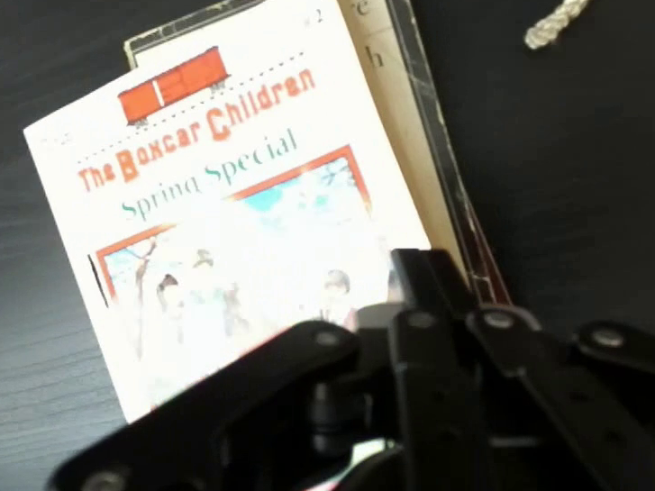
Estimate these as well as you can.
Which of the two, the spot at pixel x=629, y=87 or the spot at pixel x=407, y=466, is further from the camera? Answer in a sentence.
Of the spot at pixel x=629, y=87 and the spot at pixel x=407, y=466, the camera is farther from the spot at pixel x=629, y=87.

50 cm — is the spot at pixel x=603, y=65 closer than that to the camera? Write 1 for yes and 0 for no.
1

From where this photo was taken, how far away is the spot at pixel x=548, y=405? Answer in a sentence.
From the lens, the spot at pixel x=548, y=405 is about 9.7 cm away.

